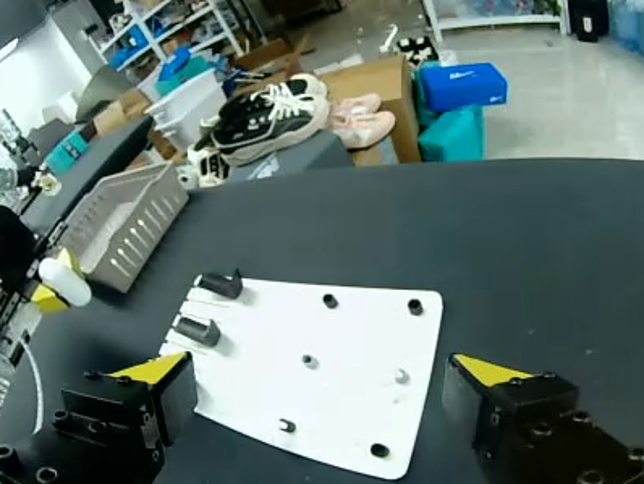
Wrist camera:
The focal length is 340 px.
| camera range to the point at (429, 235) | 13.0 inches |
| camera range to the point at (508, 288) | 10.2 inches |
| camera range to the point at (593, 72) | 58.8 inches |
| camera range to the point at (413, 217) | 14.0 inches |
